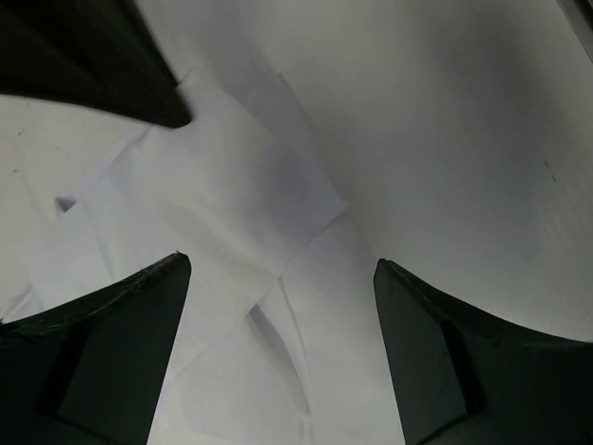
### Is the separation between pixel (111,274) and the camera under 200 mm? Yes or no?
No.

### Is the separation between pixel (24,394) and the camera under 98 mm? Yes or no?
Yes.

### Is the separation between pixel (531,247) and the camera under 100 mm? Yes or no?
No.

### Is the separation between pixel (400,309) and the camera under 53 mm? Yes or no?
No.

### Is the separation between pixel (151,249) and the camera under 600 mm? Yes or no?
Yes.

